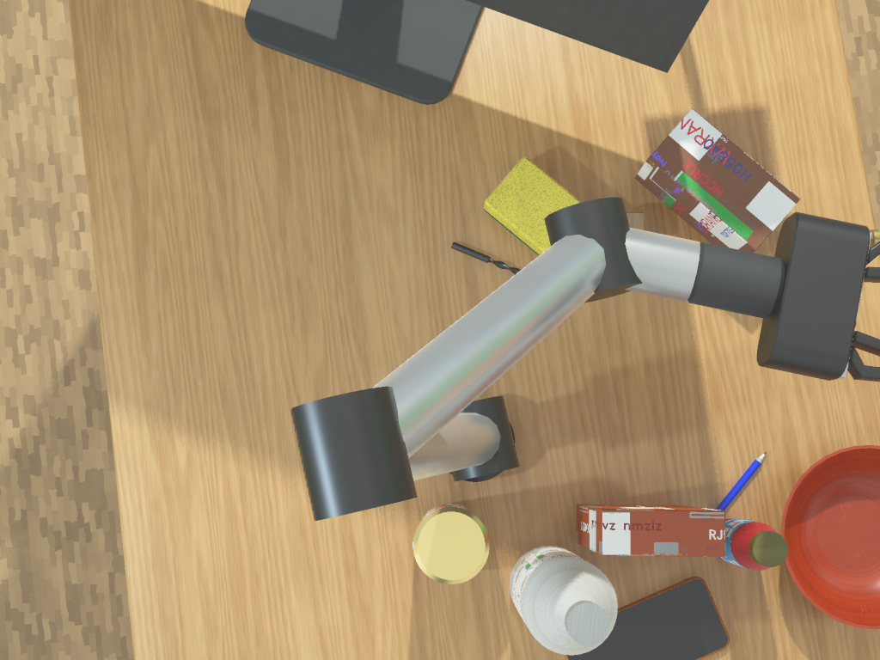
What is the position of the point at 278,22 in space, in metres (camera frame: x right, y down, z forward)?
(-0.161, -0.307, 1.217)

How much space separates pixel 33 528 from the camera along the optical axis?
207.9cm

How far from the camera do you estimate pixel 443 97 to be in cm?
121.1

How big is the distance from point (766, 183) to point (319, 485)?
64.5 cm

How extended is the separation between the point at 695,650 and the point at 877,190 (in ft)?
4.139

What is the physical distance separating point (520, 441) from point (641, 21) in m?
0.407

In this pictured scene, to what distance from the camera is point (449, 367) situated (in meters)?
0.708

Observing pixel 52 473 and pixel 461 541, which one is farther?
pixel 52 473

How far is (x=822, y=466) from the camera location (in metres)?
1.143

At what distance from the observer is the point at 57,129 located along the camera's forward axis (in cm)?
216.1

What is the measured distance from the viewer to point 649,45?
107.9 centimetres

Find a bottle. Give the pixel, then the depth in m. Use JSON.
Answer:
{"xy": [754, 545], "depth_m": 1.036}

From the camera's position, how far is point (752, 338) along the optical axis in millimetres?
1191

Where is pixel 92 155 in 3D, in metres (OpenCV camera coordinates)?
(-0.345, -0.174, 1.211)

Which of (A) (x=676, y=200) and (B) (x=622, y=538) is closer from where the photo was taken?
(B) (x=622, y=538)

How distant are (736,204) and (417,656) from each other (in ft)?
1.703

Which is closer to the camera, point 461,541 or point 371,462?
point 371,462

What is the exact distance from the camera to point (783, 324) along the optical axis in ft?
2.715

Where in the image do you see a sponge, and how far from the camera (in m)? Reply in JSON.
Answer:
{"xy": [528, 204], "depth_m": 1.173}
